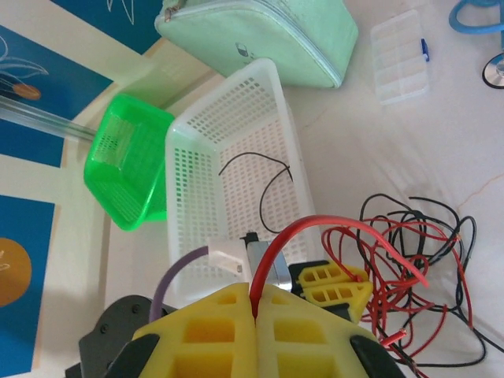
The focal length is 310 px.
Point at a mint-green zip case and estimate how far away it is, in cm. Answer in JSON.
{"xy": [307, 35], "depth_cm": 38.7}
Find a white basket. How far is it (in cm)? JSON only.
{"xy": [244, 117], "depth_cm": 57.5}
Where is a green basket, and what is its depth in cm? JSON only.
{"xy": [124, 163], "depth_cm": 89.7}
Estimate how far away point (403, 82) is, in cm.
41.8
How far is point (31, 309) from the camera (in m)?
0.749
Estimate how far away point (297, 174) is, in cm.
38.9
